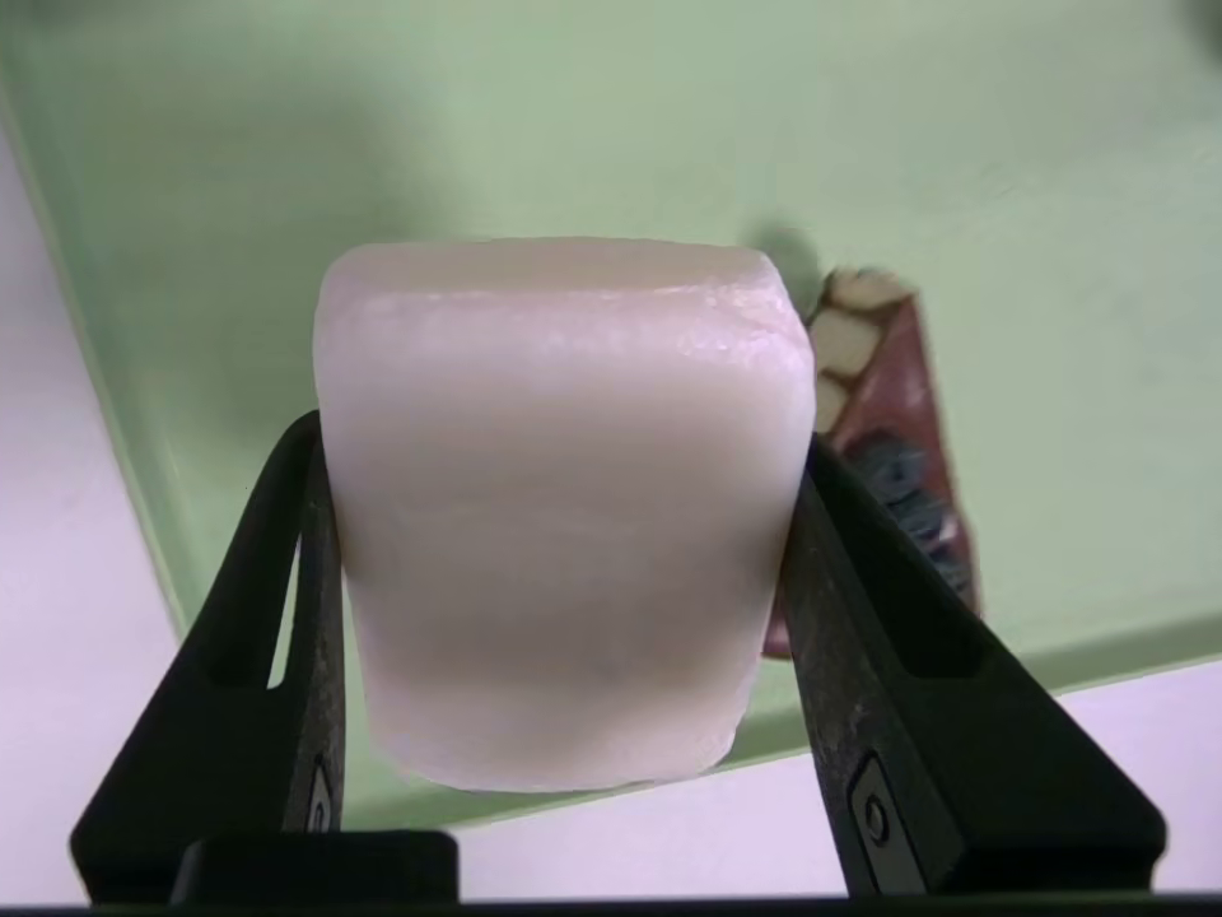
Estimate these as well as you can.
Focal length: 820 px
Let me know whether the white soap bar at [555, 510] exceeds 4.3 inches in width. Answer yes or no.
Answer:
No.
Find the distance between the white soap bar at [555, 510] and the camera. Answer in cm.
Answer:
Approx. 11.1 centimetres.
